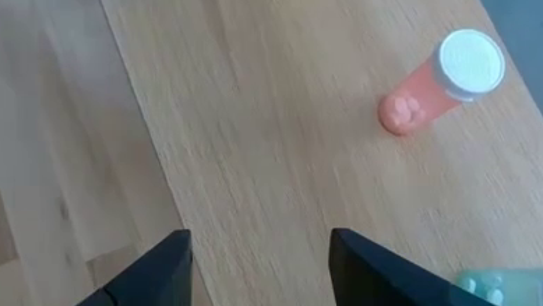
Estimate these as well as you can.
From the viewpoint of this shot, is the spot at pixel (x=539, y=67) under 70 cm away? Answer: No
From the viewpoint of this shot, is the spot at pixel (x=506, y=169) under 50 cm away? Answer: Yes
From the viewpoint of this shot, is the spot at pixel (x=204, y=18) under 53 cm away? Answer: Yes
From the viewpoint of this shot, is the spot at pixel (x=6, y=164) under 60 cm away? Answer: Yes
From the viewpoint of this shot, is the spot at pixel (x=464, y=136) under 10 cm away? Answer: No
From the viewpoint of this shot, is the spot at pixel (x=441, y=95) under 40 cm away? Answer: Yes
